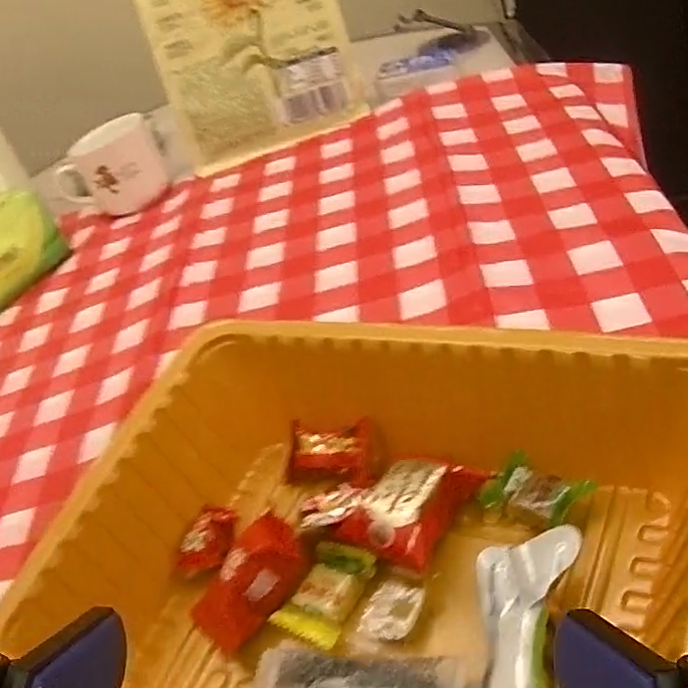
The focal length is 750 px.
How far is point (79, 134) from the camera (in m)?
1.387
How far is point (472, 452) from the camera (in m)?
0.342
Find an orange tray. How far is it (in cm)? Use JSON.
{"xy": [649, 418], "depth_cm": 28.5}
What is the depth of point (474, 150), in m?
0.571
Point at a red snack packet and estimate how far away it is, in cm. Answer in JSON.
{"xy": [262, 571], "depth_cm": 31.4}
